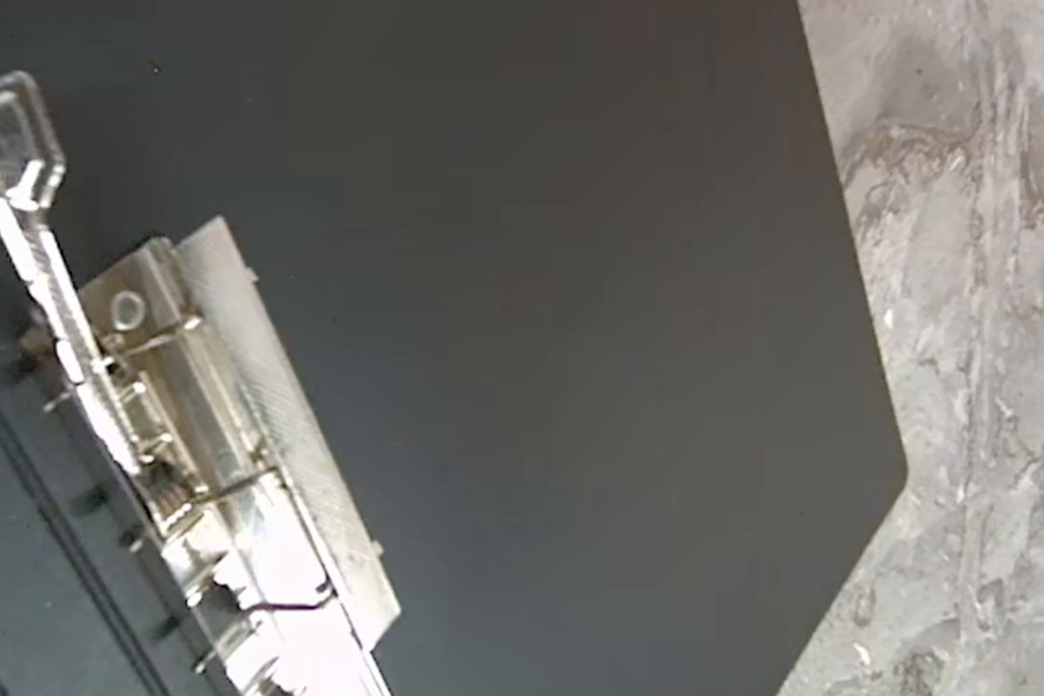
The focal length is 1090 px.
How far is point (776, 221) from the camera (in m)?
0.295
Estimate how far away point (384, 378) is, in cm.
20.6
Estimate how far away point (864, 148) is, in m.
0.327
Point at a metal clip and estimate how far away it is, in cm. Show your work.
Position in the image: (161, 356)
Endpoints: (113, 467), (294, 374)
Span in the image = √((294 − 113)² + (467 − 374)²) = 203 px
Actual span ≈ 3.2 cm
Depth = focal length × actual span ÷ span in the image = 1090 × 3.2 ÷ 203 = 17.2 cm
